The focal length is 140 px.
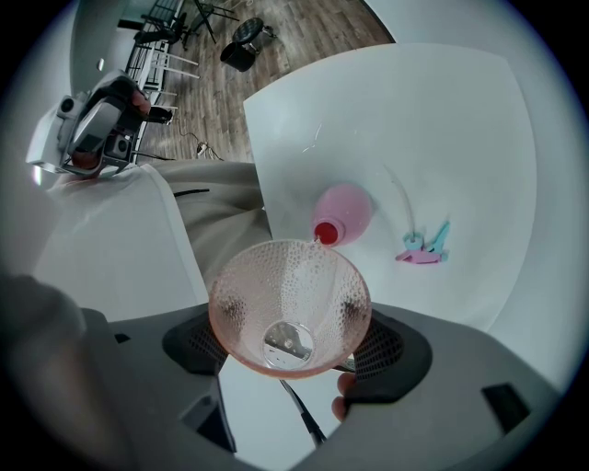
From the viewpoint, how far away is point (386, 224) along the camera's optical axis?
0.719 ft

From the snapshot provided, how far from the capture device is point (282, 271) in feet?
0.27

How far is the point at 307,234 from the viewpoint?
0.987 feet

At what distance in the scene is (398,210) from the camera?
202mm

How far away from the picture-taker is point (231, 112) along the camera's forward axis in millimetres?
1109

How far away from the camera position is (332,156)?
0.23 meters

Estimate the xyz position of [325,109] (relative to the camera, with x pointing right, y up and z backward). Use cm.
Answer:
(5.8, 21.9, -19.9)

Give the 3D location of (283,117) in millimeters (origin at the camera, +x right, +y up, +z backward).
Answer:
(-17, 231, -235)

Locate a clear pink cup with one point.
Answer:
[286, 280]

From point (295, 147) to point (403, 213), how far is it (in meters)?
0.23

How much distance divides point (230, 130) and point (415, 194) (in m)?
1.63

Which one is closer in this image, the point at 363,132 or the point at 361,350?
the point at 361,350

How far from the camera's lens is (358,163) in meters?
0.21

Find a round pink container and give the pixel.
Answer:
(345, 212)

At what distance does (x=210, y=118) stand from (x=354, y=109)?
1881 mm

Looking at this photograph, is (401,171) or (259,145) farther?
(259,145)

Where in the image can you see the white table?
(441, 137)

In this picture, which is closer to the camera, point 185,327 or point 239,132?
point 185,327

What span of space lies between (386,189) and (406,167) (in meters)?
0.05

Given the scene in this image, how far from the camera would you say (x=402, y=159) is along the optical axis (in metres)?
0.17
